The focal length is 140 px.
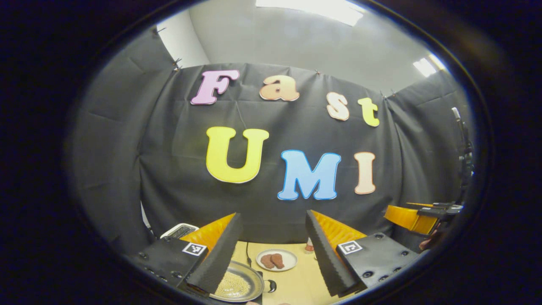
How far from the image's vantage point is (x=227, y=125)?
748 mm

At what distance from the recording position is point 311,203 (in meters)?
0.687

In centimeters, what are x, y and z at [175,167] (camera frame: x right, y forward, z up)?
(-55.5, 65.0, -8.8)

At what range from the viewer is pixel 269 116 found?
2.568 ft

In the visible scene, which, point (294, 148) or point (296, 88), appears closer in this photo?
point (294, 148)

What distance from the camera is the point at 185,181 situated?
650mm

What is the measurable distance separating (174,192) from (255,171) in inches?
20.72

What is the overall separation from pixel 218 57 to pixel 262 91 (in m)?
1.744

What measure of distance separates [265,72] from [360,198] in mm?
1258

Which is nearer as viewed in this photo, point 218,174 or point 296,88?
point 218,174

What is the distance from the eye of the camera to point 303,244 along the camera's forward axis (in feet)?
2.156

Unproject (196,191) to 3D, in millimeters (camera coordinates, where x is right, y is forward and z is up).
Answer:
(-416, 655, -236)

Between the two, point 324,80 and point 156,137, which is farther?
point 324,80

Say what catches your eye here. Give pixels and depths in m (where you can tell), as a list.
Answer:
- white plate (277, 259)
- pot (239, 286)
- wooden table (296, 284)
- white appliance (180, 231): 0.440 m

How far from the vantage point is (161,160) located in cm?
63.6

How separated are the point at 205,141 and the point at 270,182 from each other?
45.0cm

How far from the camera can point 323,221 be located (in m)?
0.107

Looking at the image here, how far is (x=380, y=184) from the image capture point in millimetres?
697
